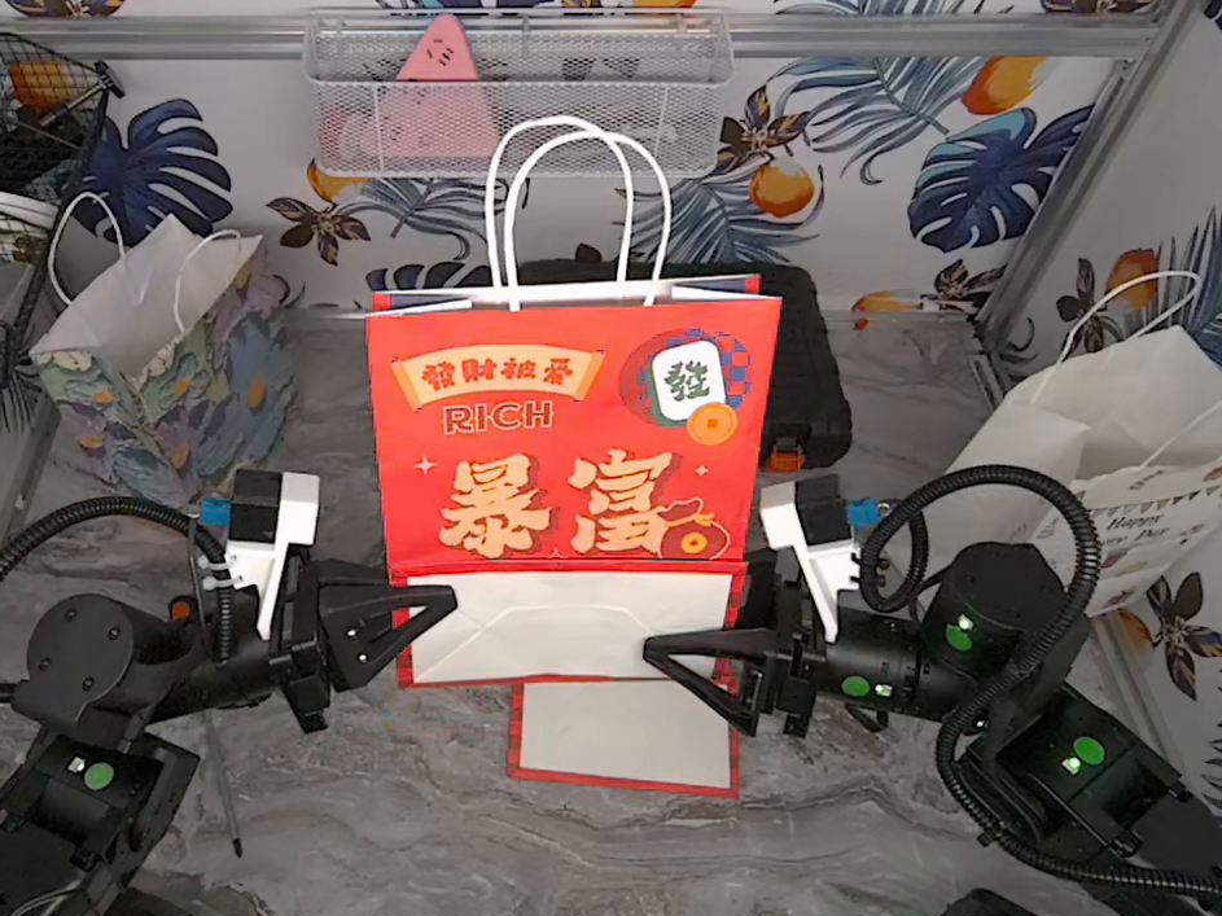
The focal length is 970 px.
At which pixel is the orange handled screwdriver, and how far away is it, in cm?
(213, 732), 90.6 cm
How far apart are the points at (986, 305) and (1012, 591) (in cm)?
86.3
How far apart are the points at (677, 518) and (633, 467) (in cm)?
4.5
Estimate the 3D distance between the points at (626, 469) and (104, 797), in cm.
34.0
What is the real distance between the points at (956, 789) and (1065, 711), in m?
0.079
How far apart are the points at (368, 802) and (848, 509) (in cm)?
52.6
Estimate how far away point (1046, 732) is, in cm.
53.7
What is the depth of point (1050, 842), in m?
0.519
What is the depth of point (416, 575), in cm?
56.3
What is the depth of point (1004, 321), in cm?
122.9
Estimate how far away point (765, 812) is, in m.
0.860
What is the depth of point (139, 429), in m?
0.888
